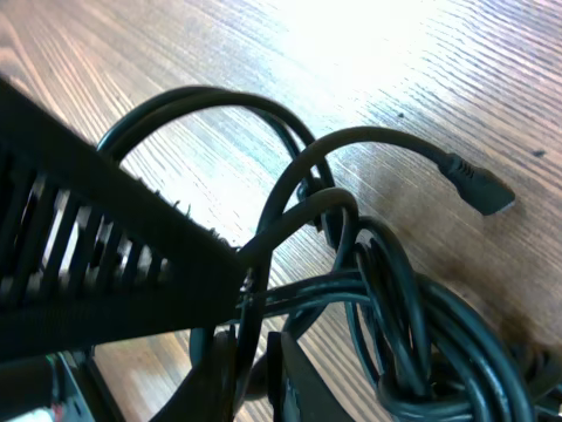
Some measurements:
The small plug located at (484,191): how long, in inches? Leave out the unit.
1.3
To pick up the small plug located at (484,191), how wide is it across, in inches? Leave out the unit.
0.6
